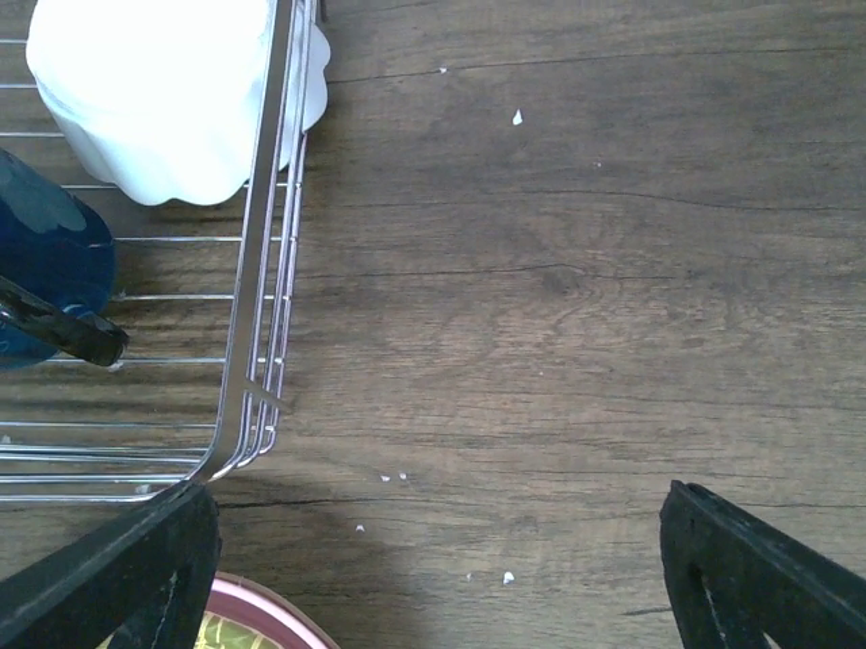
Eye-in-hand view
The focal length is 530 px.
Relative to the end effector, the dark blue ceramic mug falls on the left.
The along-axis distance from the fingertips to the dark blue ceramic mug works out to 0.132 m.
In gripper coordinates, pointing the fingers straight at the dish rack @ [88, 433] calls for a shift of 0.174 m to the left and 0.088 m down.
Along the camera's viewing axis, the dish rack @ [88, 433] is 0.261 m out.
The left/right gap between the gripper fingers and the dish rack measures 0.174 m to the left.
